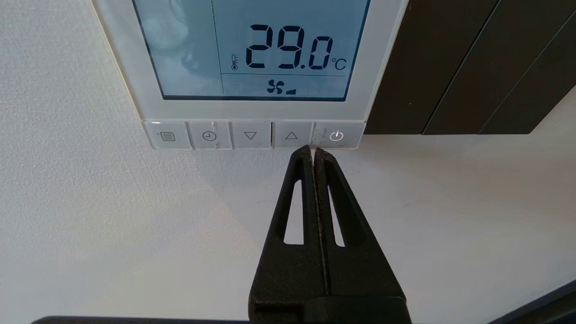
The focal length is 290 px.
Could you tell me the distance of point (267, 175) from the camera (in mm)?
153

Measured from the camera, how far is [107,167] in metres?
0.14

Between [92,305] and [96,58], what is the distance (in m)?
0.23

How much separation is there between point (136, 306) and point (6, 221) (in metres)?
0.13

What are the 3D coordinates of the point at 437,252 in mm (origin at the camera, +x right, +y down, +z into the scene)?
(122, 70, 238)

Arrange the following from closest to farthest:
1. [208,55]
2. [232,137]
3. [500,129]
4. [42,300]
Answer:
[208,55] → [232,137] → [500,129] → [42,300]

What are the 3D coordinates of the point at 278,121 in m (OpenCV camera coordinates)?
(-0.004, -0.016, 0.104)

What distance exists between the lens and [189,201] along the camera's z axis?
164 millimetres

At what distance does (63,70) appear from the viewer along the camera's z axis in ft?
0.34

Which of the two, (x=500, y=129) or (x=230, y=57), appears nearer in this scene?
(x=230, y=57)

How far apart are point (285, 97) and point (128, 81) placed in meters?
0.05

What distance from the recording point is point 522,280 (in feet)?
1.02

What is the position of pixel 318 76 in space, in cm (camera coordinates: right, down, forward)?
(0.9, -2.8, 9.1)

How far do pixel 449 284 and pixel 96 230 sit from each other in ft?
1.04

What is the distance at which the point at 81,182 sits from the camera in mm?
146

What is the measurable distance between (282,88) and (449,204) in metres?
0.15

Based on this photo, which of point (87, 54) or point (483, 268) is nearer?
point (87, 54)

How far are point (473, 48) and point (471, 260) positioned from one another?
22.6 centimetres

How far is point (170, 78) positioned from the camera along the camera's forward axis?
88 millimetres

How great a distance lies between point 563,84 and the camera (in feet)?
0.37

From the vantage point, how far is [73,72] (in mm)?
106

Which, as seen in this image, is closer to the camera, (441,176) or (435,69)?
(435,69)

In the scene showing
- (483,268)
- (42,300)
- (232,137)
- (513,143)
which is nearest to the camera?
(232,137)
